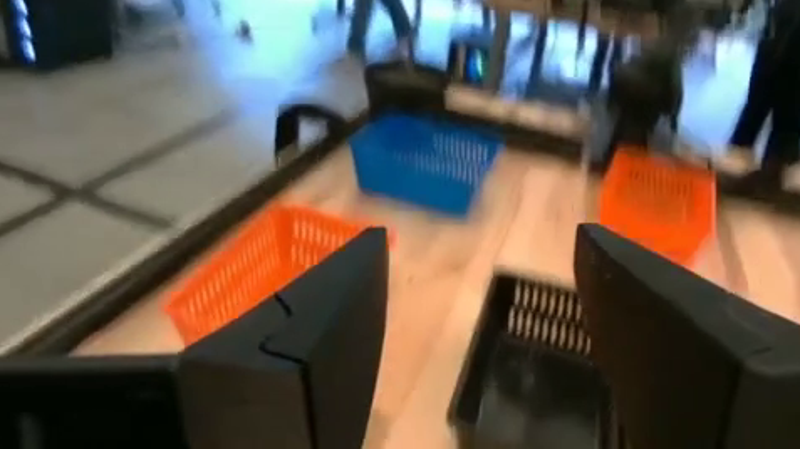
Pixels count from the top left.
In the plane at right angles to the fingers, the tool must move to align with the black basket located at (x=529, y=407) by two inches right and nine inches down.
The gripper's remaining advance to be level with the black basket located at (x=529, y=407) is eight inches.
